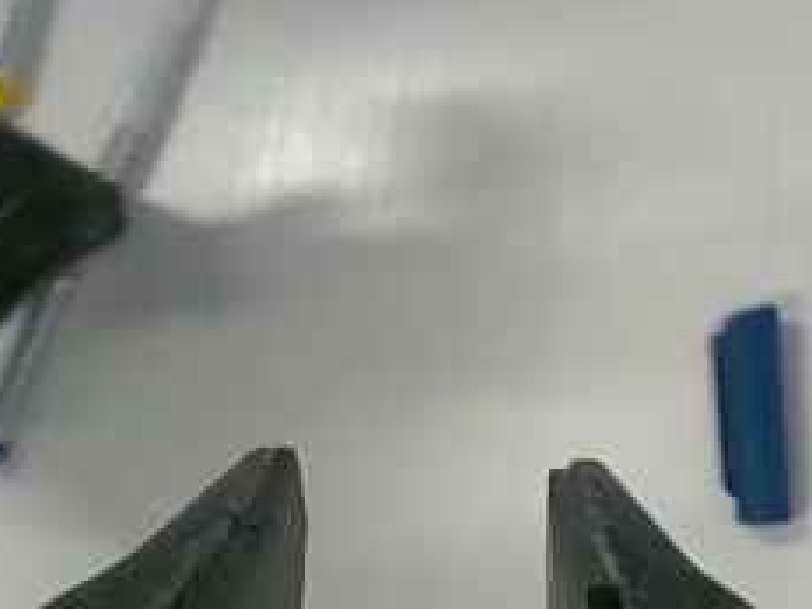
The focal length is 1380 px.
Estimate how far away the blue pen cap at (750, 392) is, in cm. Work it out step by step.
Physical size: about 4.1 cm
Edges: (745, 310), (758, 523)
Apparent size = sqrt((758 - 745)^2 + (523 - 310)^2) = 213 px
Depth = focal length * physical size / apparent size = 1380 * 4.1 / 213 = 26.6 cm
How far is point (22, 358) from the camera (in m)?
0.341
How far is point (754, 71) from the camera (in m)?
0.284
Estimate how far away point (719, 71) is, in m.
0.287
